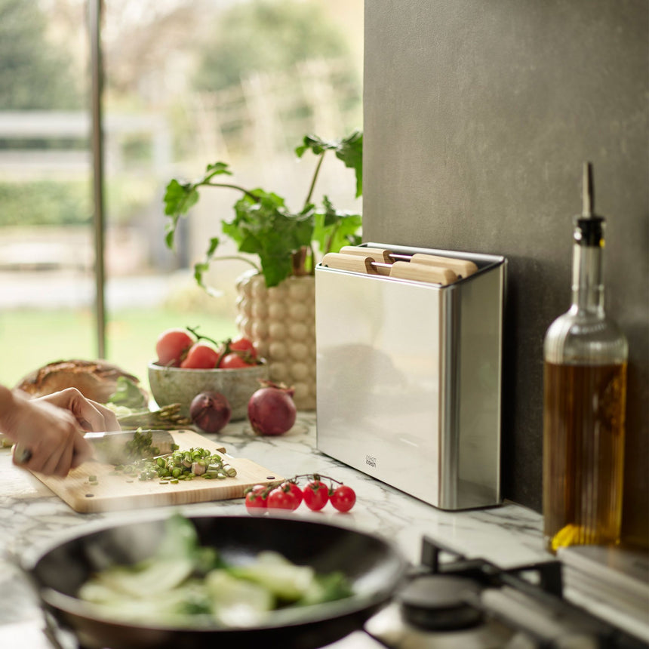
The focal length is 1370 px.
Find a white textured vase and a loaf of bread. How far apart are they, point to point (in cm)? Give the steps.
White textured vase: pixel (281, 330), depth ≈ 189.5 cm
Loaf of bread: pixel (76, 378), depth ≈ 182.6 cm
Gap across the image ≈ 27.8 cm
Depth gap = 189.5 - 182.6 = 6.9 cm
Total distance = √(gap across the image² + depth gap²) = √(27.8² + 6.9²) = 28.6 cm
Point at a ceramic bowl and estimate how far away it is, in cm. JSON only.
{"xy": [204, 382], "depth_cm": 180.2}
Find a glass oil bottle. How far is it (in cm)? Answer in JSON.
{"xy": [585, 401], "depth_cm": 121.7}
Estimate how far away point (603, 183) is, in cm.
126.5
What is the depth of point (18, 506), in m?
1.43
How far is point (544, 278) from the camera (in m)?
1.34
